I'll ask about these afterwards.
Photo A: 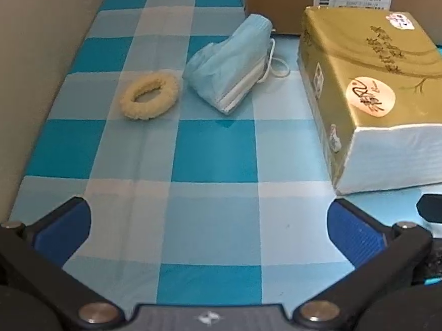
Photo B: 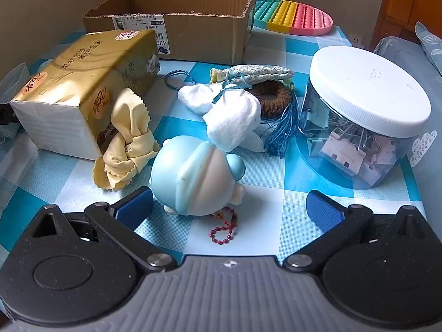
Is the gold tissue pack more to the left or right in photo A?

right

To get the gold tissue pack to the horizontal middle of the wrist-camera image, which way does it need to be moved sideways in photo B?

right

